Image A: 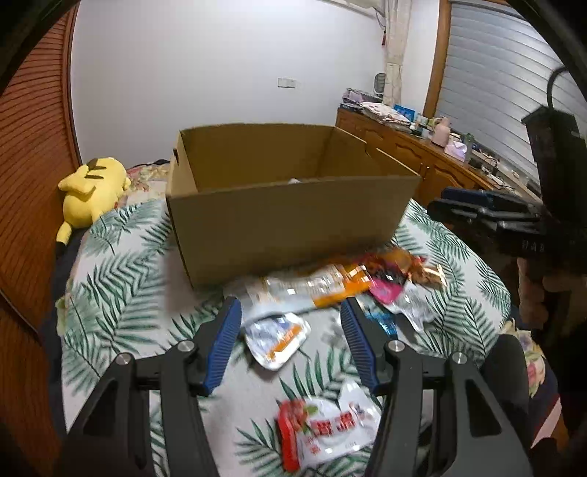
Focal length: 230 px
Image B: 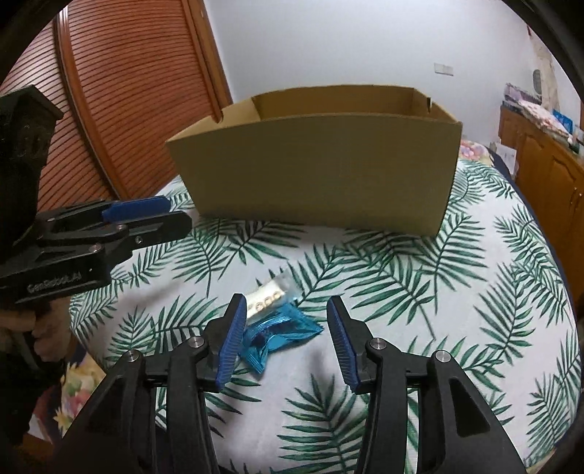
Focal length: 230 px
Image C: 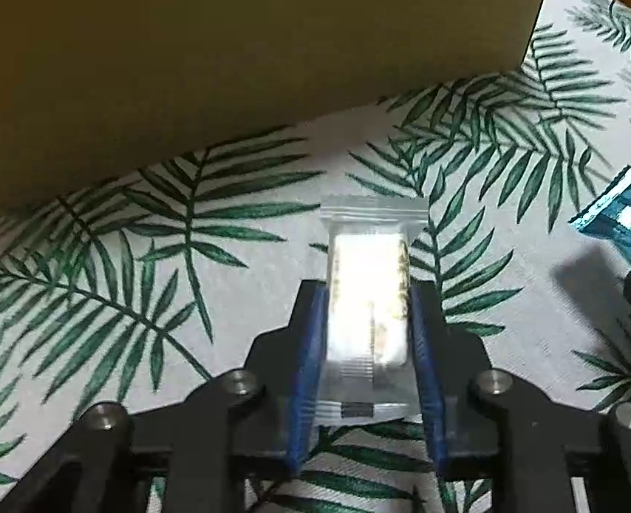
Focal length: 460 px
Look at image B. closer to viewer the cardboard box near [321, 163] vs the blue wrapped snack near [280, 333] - The blue wrapped snack
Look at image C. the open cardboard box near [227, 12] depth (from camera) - 149 millimeters
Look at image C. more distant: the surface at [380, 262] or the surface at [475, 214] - The surface at [475, 214]
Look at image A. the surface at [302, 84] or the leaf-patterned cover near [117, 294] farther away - The surface at [302, 84]
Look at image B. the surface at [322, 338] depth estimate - 156 millimeters
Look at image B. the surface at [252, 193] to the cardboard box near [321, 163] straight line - 89 millimeters
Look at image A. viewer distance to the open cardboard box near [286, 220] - 221 millimeters
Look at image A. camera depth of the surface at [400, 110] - 1618 millimeters
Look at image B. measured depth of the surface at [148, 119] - 677 millimeters
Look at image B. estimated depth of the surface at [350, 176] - 186 millimeters
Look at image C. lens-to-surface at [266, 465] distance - 75 millimeters
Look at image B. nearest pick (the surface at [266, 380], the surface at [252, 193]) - The surface at [266, 380]
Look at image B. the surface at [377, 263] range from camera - 195 millimeters
